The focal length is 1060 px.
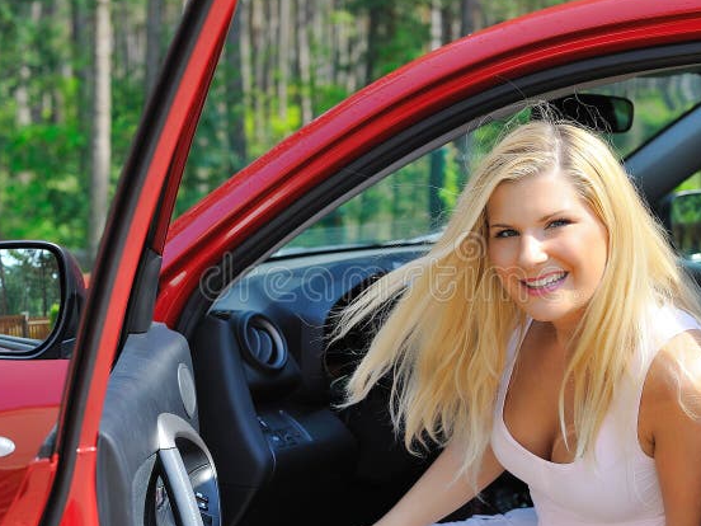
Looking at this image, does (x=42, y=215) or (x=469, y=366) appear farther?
(x=42, y=215)

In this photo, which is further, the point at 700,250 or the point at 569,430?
the point at 700,250

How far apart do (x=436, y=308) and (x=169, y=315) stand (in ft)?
1.73

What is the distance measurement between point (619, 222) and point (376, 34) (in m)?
23.3

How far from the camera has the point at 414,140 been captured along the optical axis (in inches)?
76.6

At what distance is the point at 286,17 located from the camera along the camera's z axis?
39.3 meters

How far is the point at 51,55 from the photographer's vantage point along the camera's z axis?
65.5 ft

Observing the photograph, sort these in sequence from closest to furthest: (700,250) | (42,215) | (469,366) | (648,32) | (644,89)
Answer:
(648,32) < (469,366) < (644,89) < (700,250) < (42,215)

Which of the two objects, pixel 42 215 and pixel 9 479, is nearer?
pixel 9 479

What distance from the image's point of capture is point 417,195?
117 inches

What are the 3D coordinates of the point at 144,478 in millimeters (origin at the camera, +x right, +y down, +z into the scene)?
(-322, 337, 1673)

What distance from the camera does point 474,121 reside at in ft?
6.43

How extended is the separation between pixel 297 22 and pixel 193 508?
35269 mm

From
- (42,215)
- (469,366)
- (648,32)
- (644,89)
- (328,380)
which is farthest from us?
(42,215)

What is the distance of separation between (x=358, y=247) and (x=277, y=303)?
0.59 m

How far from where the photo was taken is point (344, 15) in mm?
23833

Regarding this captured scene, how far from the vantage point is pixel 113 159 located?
18361 mm

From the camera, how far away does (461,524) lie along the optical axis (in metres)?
2.26

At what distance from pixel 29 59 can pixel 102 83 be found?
778 centimetres

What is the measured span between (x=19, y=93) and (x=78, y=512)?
94.4ft

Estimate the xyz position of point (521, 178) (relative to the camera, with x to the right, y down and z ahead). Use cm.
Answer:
(31, -15, 190)

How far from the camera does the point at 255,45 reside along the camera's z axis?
3494 cm

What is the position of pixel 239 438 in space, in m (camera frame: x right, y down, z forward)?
(-0.23, 0.37, 2.24)
